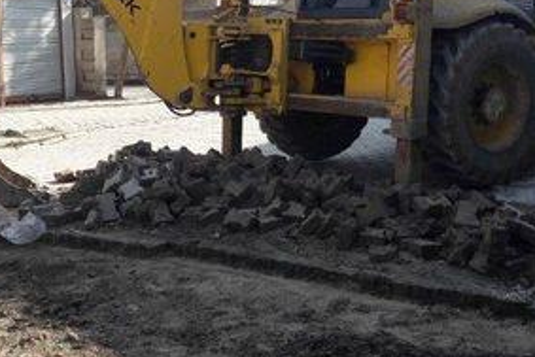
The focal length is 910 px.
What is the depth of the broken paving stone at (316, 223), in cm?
609.8
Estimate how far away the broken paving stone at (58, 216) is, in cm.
695.3
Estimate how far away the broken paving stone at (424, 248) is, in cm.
559.0
